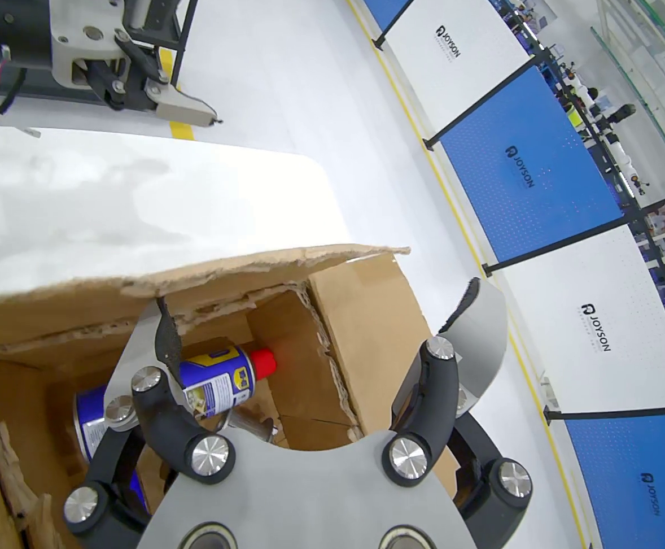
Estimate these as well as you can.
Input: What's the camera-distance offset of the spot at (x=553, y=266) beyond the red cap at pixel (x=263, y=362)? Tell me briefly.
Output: 6.3 feet farther.
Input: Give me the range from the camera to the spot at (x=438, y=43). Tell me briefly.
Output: Estimated at 8.5 feet.
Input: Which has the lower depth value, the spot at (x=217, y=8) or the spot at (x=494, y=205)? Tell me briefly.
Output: Should be the spot at (x=217, y=8).
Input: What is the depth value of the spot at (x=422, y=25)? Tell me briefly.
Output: Around 8.8 feet.
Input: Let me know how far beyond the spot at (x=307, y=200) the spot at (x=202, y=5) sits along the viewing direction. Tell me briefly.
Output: 3.4 feet, approximately.
